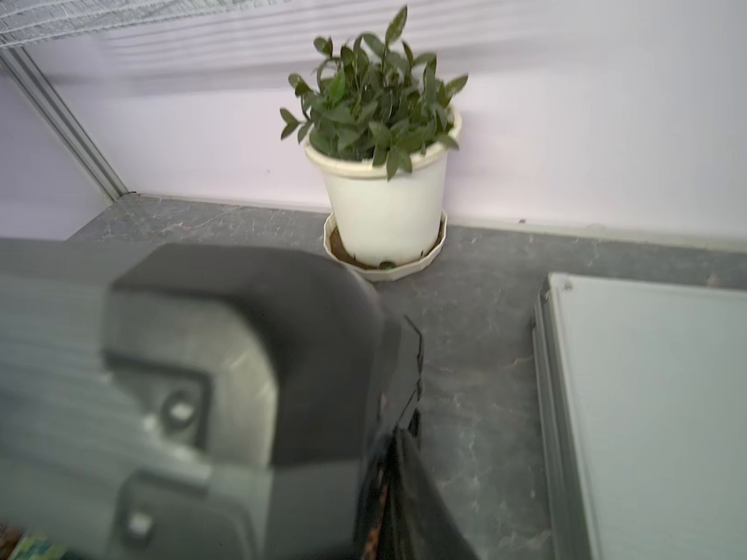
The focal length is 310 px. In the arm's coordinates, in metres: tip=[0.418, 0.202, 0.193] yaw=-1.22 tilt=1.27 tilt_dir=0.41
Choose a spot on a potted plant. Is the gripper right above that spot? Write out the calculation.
Potted plant: pixel (379, 125)
Spot straight below the gripper: (400, 548)
Error right in the image: about 0.019 m (measured parallel to the ground, though from here the point appears left of the landing spot)
Error up in the image: about 0.221 m
Image right, in the arm's axes = (cos(yaw), sin(yaw)) = (cos(-1.22), sin(-1.22)) = (0.344, -0.939)
Image up, in the arm's axes = (-sin(yaw), cos(yaw)) = (0.939, 0.344)
Move = error right * image right + error up * image up = 0.019 * (0.344, -0.939) + 0.221 * (0.939, 0.344) = (0.214, 0.058) m
Target = tip + move = (0.418, 0.202) + (0.214, 0.058) = (0.632, 0.260) m
Distance to move = sqrt(0.214^2 + 0.058^2) = 0.222 m
Lined up (within 0.02 m)? 0.222 >= 0.02, so no
